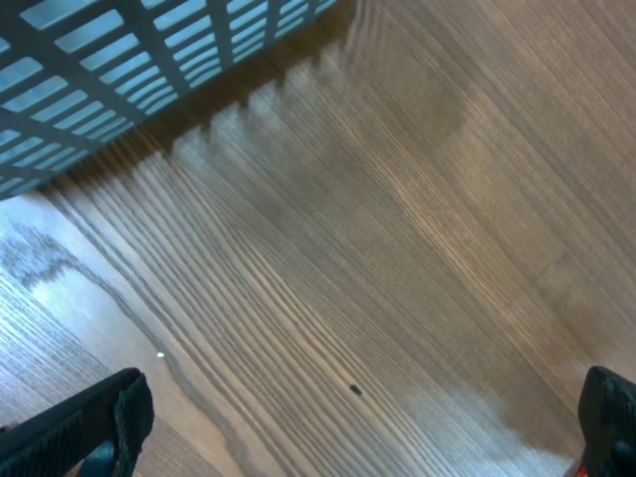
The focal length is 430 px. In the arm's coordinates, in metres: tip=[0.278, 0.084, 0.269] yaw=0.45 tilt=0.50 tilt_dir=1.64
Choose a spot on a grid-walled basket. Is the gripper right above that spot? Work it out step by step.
Grid-walled basket: at (64, 68)
Where the gripper would land: (299, 279)
Offset right in the image ≈ -0.109 m
Offset up in the image ≈ 0.105 m
Image right, in the arm's axes = (cos(yaw), sin(yaw)) = (cos(0.45), sin(0.45)) = (0.900, 0.435)
Image up, in the arm's axes = (-sin(yaw), cos(yaw)) = (-0.435, 0.900)
Move = offset right * image right + offset up * image up = -0.109 * (0.900, 0.435) + 0.105 * (-0.435, 0.900) = (-0.144, 0.047) m
Goal = tip + move = (0.278, 0.084) + (-0.144, 0.047) = (0.134, 0.131) m
Length of the move = sqrt((-0.144)^2 + 0.047^2) = 0.151 m
Lined up (within 0.02 m)? 0.151 >= 0.02, so no
